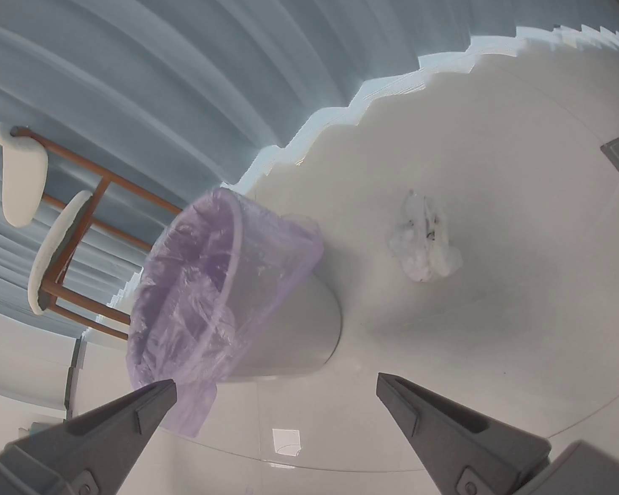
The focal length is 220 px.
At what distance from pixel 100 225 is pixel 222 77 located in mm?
756

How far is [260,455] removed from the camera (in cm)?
27.6

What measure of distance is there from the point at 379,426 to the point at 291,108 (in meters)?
0.752

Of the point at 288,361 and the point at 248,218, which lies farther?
the point at 288,361

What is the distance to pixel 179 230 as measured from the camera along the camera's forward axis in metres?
0.275

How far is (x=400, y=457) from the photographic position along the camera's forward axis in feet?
0.645

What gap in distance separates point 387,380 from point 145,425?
0.102 m

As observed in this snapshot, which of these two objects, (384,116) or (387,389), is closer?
(387,389)

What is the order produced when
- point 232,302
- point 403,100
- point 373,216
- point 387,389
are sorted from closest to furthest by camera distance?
point 387,389
point 232,302
point 373,216
point 403,100

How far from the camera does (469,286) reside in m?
0.261

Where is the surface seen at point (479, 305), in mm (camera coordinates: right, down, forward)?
(224, 68, 243)

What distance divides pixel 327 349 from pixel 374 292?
0.371 feet

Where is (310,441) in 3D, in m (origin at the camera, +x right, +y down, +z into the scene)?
(0.011, 0.296, 0.259)

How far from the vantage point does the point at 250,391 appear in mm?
353

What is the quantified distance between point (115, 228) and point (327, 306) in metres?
0.960

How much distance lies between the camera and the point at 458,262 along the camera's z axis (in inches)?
10.61

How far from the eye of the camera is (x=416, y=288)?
0.993ft

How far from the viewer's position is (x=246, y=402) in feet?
1.134

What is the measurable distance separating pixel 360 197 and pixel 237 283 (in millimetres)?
348

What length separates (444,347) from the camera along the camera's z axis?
0.798ft

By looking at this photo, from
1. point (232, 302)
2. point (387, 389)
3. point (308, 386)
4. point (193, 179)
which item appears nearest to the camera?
point (387, 389)

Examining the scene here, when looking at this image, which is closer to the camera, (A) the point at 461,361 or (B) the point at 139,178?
(A) the point at 461,361

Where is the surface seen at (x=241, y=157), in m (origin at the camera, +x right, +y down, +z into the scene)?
(-0.214, -0.297, 0.674)
